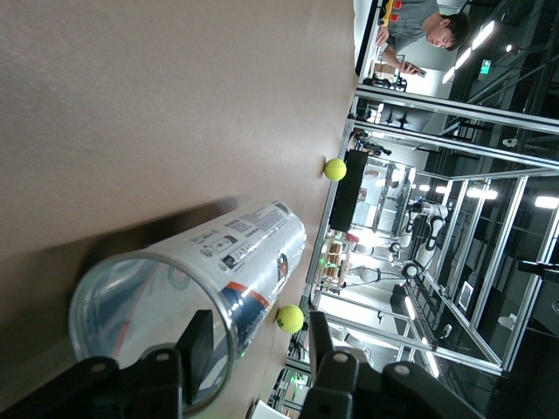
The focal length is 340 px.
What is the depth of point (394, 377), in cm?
10.4
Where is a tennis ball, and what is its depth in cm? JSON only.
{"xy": [290, 318], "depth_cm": 81.9}
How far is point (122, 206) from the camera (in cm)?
16.3
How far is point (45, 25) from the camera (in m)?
0.105
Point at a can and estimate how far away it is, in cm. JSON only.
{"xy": [230, 265], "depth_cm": 16.4}
